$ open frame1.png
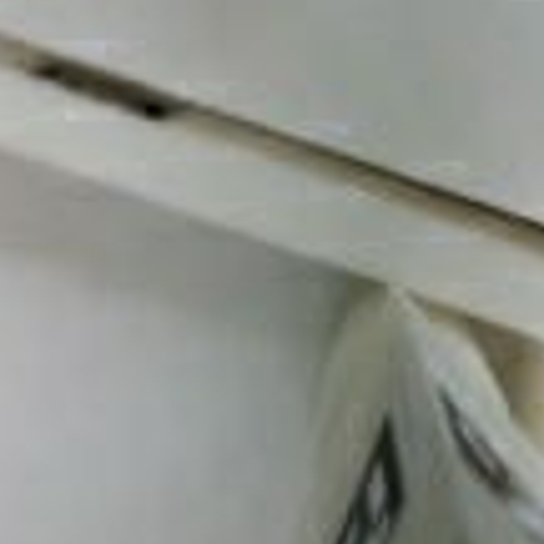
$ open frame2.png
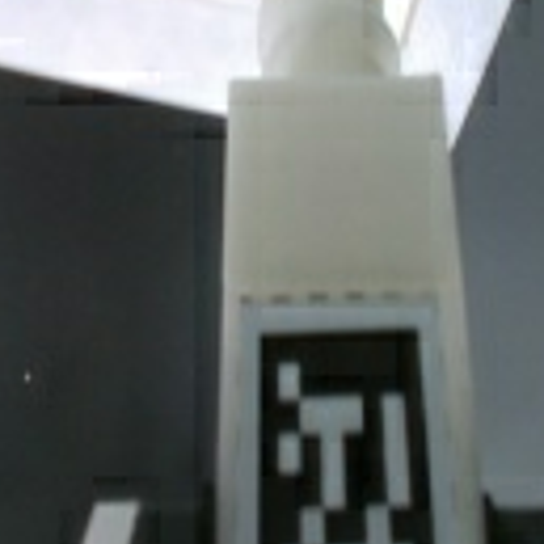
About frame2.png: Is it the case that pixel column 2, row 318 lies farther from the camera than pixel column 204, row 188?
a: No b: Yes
b
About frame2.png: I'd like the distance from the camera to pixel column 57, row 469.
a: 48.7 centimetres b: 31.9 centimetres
b
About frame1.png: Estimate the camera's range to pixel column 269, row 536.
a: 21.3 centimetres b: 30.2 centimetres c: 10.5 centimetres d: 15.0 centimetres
d
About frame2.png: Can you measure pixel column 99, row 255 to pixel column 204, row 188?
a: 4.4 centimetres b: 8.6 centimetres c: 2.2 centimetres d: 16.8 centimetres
a
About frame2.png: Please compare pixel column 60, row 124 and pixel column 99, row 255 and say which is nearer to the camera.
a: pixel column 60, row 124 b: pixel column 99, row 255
a
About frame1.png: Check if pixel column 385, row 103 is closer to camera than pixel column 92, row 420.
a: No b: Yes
b
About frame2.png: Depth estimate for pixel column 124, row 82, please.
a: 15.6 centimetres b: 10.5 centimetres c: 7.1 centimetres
a
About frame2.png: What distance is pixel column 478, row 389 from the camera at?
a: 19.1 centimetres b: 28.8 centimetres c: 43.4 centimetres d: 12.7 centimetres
b
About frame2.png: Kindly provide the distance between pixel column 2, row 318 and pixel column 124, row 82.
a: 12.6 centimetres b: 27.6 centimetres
a
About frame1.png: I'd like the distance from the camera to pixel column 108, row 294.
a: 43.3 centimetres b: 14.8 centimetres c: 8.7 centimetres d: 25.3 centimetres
b
